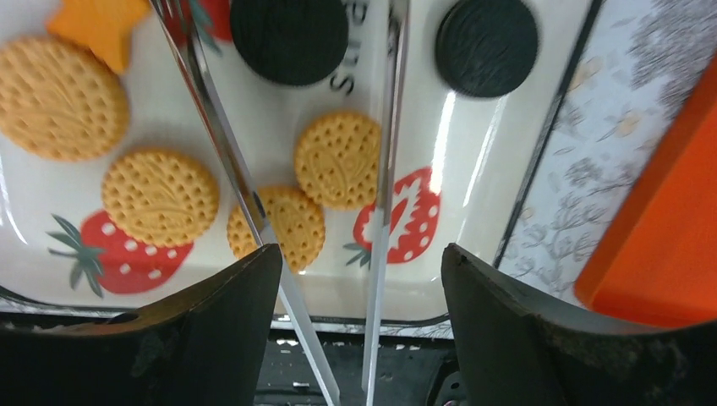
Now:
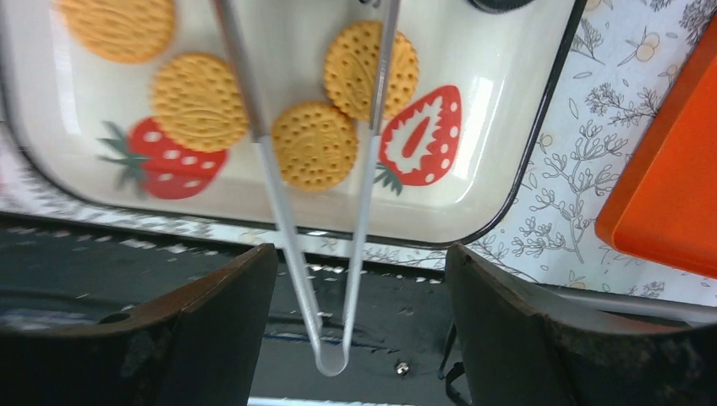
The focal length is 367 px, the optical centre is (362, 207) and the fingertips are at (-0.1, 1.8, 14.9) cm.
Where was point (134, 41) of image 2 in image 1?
[81, 141]
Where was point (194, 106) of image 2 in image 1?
[153, 203]
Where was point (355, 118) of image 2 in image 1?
[329, 208]
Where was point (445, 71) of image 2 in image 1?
[424, 155]
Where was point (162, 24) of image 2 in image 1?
[112, 123]
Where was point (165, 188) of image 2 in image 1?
[125, 281]
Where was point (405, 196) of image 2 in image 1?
[382, 275]
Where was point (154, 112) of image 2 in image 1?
[107, 211]
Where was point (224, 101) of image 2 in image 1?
[186, 198]
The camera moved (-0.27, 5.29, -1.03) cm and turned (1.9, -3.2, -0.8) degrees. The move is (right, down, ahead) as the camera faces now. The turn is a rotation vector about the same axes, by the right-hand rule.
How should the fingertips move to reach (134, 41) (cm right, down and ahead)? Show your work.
In image 1: (81, 141)
Lens distortion: small
Corrected for the turn = (81, 141) rotated by (-1.9, 3.2, 0.8) degrees = (114, 152)
Parallax in y = 152 − 41 = 111 px
Pixels from centre = 152 − 207 = -55 px
Depth = (focal length × move down − pixels from centre × move ahead) / parallax = (367 × 5.29 − (-55) × (-1.03)) / 111 = (1941.43 − 56.65) / 111 = 1884.78 / 111 = 17.0 cm
Right of the camera ≈ -10.7 cm
Down from the camera ≈ -7.8 cm
Offset = (right, down, depth) − fingertips = (-10.7, -7.8, 17.0) − (-0.1, 1.8, 14.9) = (-10.6, -9.6, 2.1) cm
If I closed now, would that point be between the fingertips? no
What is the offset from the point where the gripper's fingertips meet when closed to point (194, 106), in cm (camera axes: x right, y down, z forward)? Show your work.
In image 1: (153, 203)
Lens distortion: small
Corrected for the turn = (153, 203) rotated by (-1.9, 3.2, 0.8) degrees = (179, 212)
Parallax in y = 212 − 106 = 106 px
Pixels from centre = 212 − 207 = 5 px
Depth = (focal length × move down − pixels from centre × move ahead) / parallax = (367 × 5.29 − 5 × (-1.03)) / 106 = (1941.43 − (-5.15)) / 106 = 1946.58 / 106 = 18.4 cm
Right of the camera = (x − centre x) × depth / focal length = (194 − 362) × 18.4 / 367 = -8.4 cm
Down from the camera = (y − centre y) × depth / focal length = (106 − 207) × 18.4 / 367 = -5.1 cm
Offset = (right, down, depth) − fingertips = (-8.4, -5.1, 18.4) − (-0.1, 1.8, 14.9) = (-8.3, -6.9, 3.5) cm
If I closed now, would that point be between the fingertips? no
